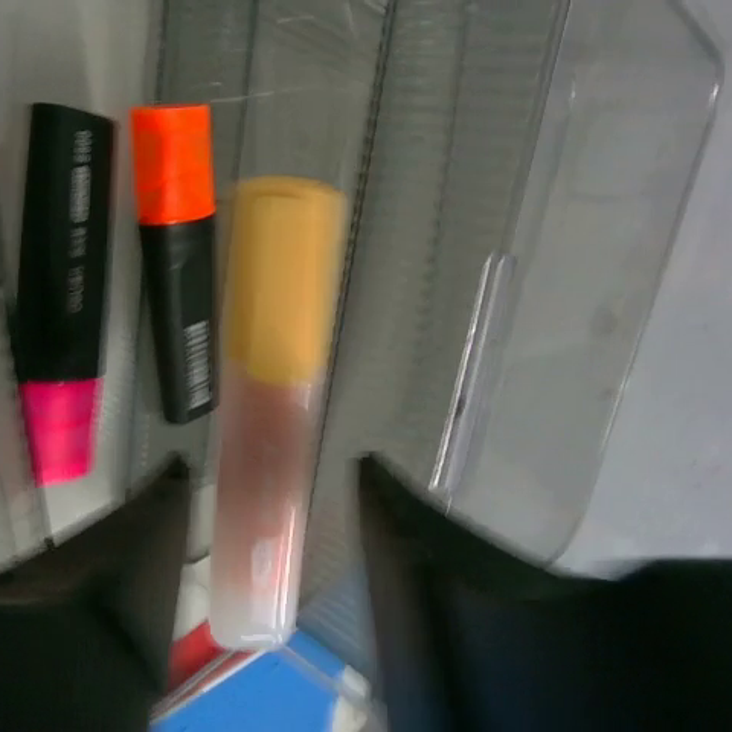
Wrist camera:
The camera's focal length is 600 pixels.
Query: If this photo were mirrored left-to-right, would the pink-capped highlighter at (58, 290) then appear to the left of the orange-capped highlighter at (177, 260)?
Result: No
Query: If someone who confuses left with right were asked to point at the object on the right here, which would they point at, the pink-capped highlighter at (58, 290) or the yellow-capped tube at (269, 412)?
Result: The pink-capped highlighter
